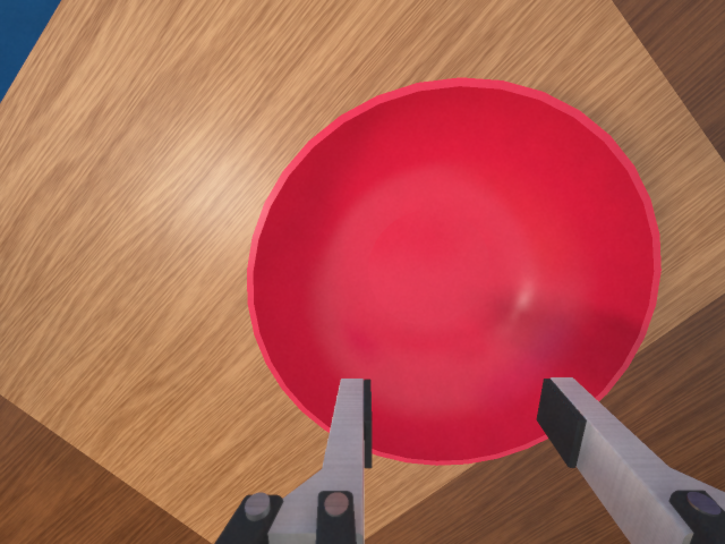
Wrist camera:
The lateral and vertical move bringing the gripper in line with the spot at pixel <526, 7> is 5.3cm right and 14.9cm up.
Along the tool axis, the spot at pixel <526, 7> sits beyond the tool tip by 11.2cm.
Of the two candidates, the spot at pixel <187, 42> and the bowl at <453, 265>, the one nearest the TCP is the bowl at <453, 265>.
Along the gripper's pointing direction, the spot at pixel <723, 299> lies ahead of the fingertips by 10.6cm.
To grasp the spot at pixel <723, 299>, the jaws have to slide right.
